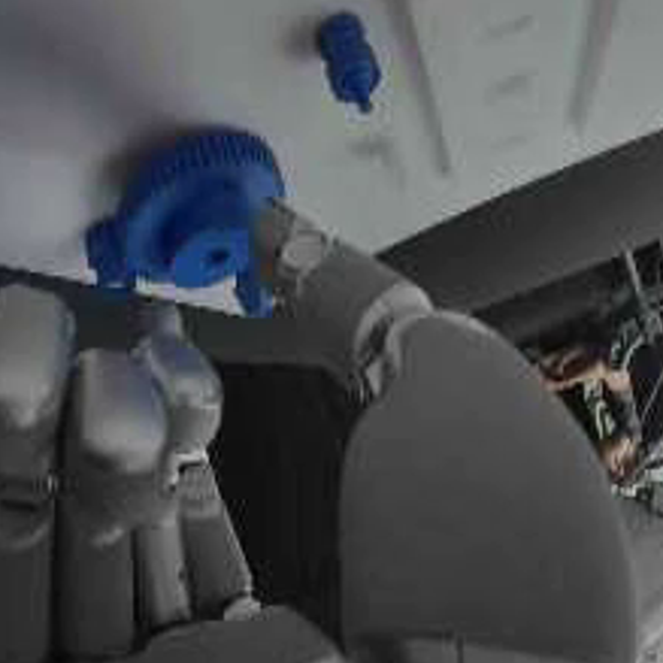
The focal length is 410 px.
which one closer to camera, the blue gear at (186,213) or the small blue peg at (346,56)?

small blue peg

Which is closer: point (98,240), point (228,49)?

point (228,49)

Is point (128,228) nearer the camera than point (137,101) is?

No

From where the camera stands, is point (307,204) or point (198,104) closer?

point (198,104)

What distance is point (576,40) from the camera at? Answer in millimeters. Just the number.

120

